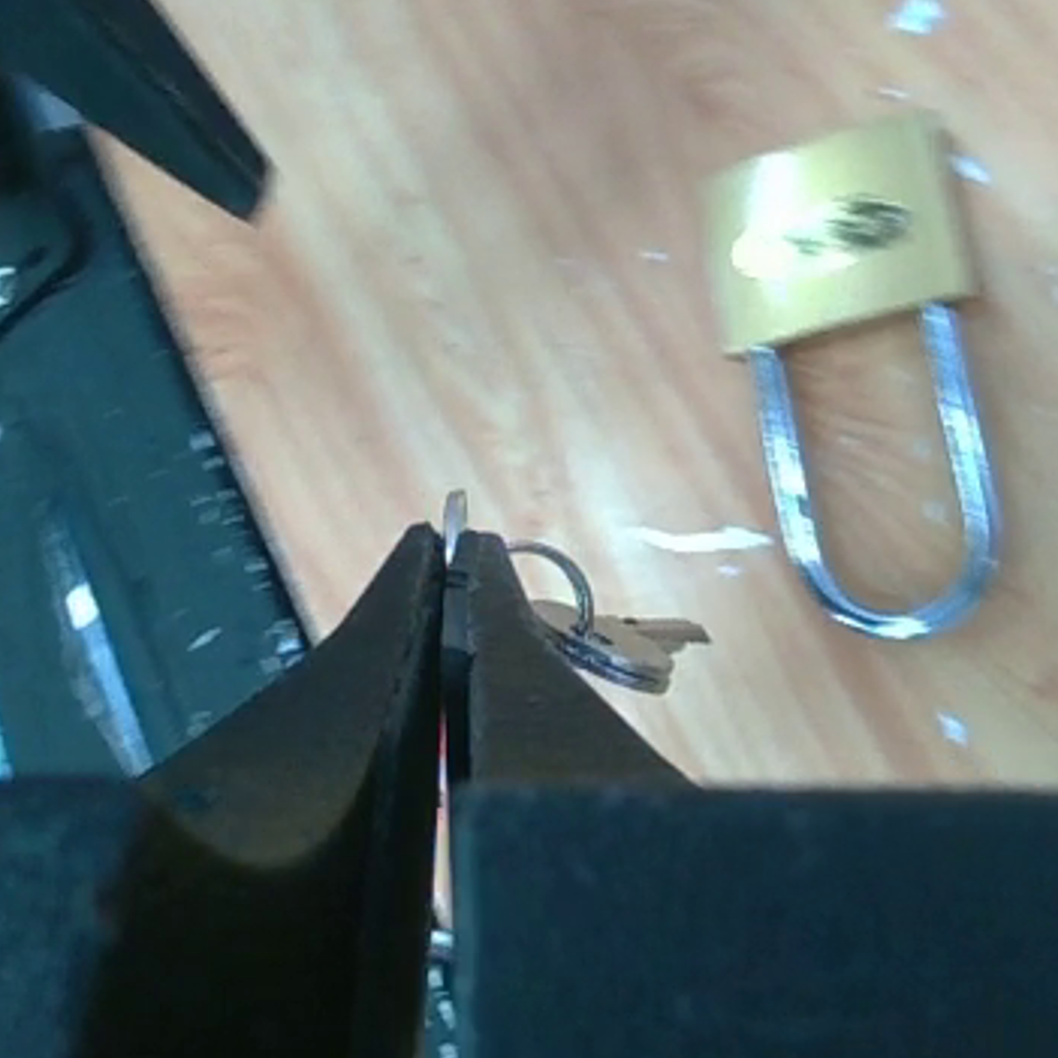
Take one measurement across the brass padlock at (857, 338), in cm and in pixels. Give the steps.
Actual size ≈ 11.3 cm
Endpoints: (813, 142), (924, 633)
Size in the image = √((924 − 813)² + (633 − 142)²) = 503 px
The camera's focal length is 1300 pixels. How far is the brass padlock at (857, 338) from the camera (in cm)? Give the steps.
Distance = focal length × actual size / size in the image = 1300 × 11.3 / 503 = 29.2 cm
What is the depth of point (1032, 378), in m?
0.283
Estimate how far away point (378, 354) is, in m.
0.372
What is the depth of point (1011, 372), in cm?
28.5
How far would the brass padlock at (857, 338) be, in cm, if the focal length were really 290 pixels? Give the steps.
Distance = focal length × actual size / size in the image = 290 × 11.3 / 503 = 6.5 cm
